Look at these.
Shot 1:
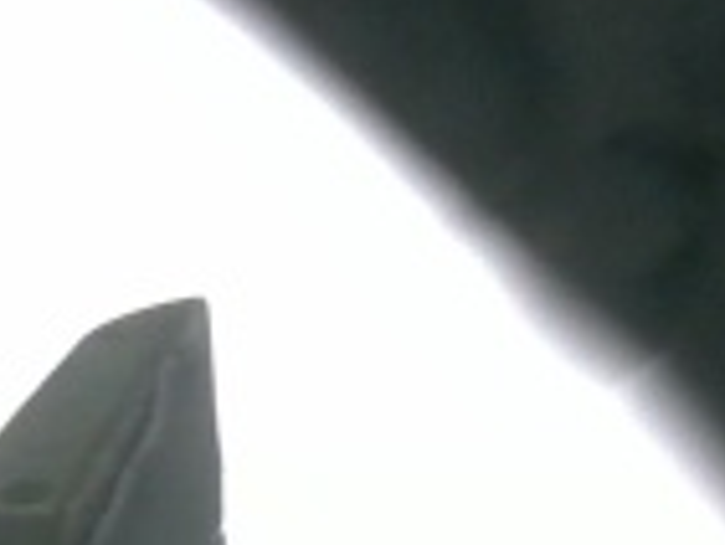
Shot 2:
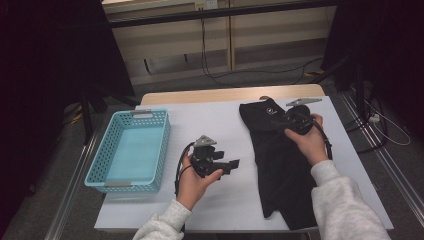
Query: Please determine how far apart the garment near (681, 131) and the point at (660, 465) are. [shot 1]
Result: about 8.8 cm
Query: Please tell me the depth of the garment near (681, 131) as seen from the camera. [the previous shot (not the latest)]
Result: about 25.3 cm
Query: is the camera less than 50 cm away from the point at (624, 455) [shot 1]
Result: yes
